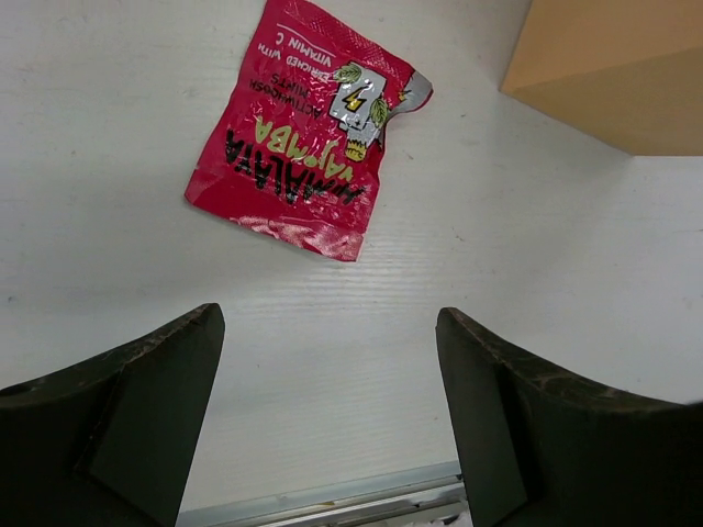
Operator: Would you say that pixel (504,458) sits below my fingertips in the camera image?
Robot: yes
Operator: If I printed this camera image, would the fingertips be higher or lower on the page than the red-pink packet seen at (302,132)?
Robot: lower
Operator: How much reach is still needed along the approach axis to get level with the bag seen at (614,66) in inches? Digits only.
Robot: 3.4
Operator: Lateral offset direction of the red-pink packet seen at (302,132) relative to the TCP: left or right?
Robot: left
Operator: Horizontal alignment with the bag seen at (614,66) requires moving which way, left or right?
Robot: right
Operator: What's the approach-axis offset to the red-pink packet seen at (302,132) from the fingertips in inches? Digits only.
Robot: 3.7
